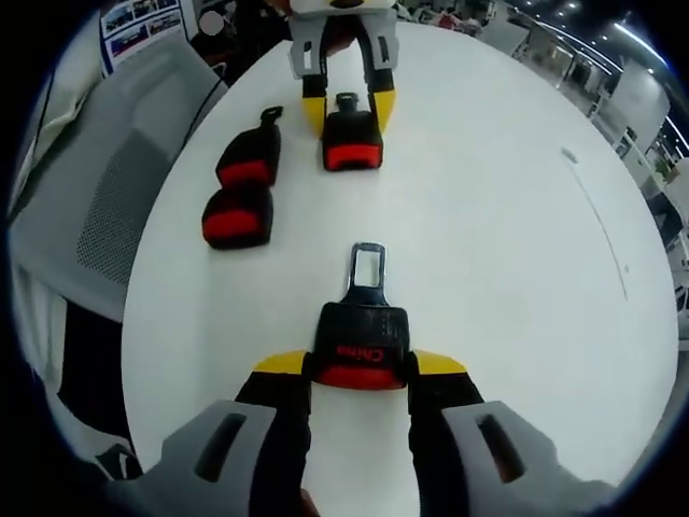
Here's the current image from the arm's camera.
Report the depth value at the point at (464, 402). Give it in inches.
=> about 2.4 in
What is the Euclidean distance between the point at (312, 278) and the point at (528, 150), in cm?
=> about 35.5 cm
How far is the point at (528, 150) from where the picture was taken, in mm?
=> about 240 mm
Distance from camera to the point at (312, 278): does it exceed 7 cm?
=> yes
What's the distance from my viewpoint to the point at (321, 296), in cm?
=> about 14.8 cm
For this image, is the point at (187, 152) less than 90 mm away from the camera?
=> no
